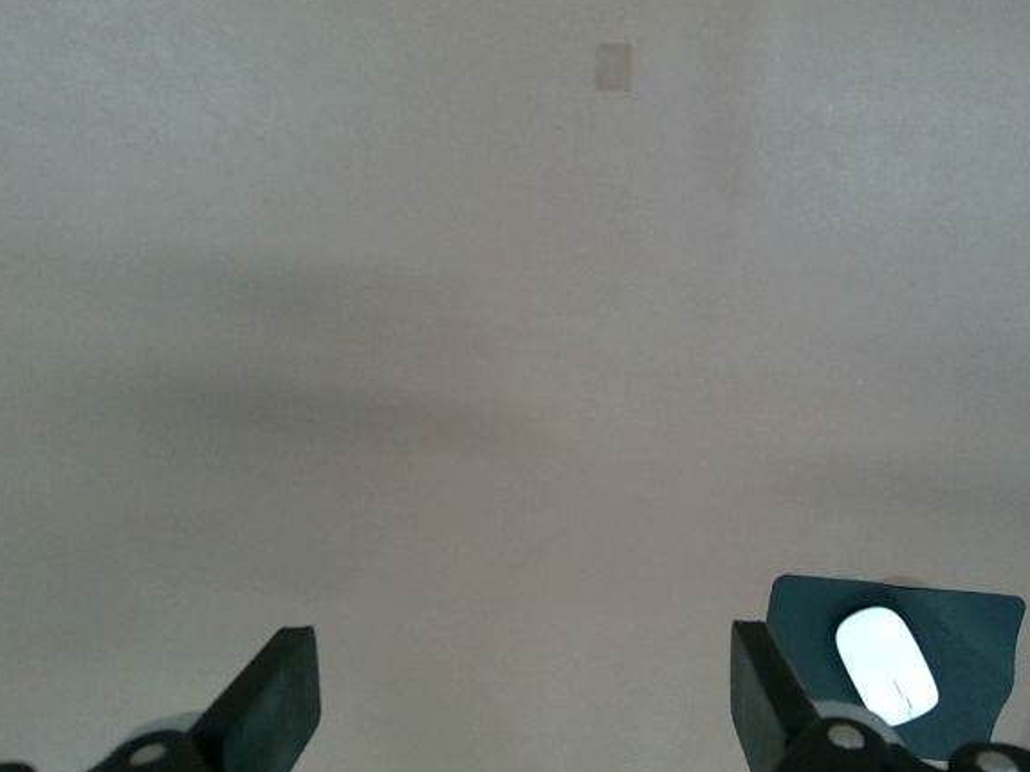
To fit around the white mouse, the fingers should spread 6 cm.
